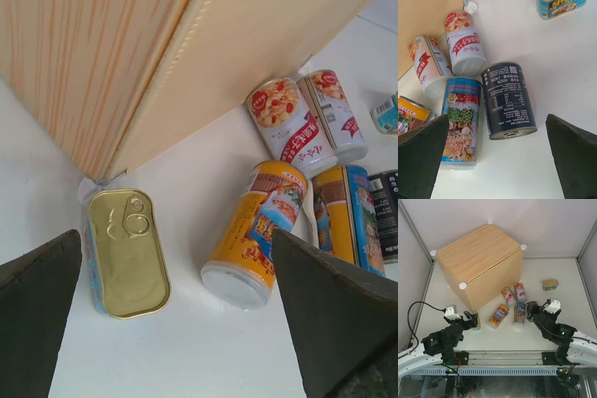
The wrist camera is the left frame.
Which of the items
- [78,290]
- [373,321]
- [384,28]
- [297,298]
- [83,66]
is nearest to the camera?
[373,321]

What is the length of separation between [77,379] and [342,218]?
0.31m

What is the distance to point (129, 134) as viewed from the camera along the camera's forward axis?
21.9 cm

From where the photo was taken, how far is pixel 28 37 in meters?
0.23

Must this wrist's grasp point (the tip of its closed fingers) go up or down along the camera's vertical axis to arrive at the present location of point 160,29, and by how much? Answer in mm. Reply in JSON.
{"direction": "up", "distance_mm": 96}

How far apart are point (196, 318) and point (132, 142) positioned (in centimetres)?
17.7

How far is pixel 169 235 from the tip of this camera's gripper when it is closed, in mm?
177

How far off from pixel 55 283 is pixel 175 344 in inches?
7.98

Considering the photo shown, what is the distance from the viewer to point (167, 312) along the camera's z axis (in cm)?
29.6

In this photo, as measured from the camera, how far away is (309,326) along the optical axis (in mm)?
109

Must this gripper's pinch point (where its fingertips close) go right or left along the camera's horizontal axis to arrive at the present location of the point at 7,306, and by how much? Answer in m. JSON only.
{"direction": "left", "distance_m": 0.040}

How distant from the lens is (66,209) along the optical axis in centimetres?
28.7

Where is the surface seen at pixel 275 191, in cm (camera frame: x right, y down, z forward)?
(7.5, -0.8, 32.4)

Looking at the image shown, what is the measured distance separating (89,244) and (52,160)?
0.339 ft

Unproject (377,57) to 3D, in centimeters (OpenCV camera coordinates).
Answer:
(36.3, -28.8, 67.3)

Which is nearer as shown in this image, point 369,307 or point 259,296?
point 369,307

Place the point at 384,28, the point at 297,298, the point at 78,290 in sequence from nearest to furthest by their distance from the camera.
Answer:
1. the point at 297,298
2. the point at 78,290
3. the point at 384,28

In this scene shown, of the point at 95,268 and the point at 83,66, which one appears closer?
the point at 83,66

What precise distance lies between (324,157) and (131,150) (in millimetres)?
232

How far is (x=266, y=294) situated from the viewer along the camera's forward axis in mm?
281

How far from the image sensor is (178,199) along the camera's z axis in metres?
0.34

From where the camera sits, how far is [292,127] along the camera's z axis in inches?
15.02

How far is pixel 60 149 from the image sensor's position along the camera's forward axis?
304 millimetres

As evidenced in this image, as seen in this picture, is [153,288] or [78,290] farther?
[78,290]

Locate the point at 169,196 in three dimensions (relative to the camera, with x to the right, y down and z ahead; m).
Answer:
(-0.032, -0.002, 0.339)

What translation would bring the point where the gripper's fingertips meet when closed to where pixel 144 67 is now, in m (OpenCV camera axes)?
(-0.017, -0.087, 0.016)

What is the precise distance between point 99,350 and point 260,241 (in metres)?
0.17
